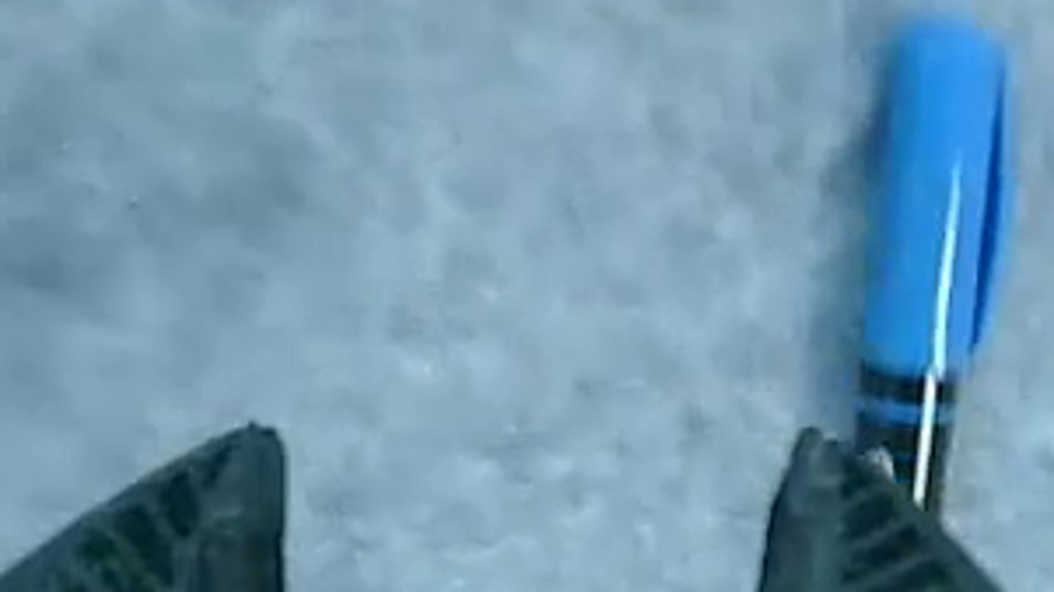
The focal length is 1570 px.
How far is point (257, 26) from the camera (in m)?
0.184
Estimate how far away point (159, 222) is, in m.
0.184
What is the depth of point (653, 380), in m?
0.187
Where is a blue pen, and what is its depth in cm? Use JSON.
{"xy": [947, 173], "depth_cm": 17.9}
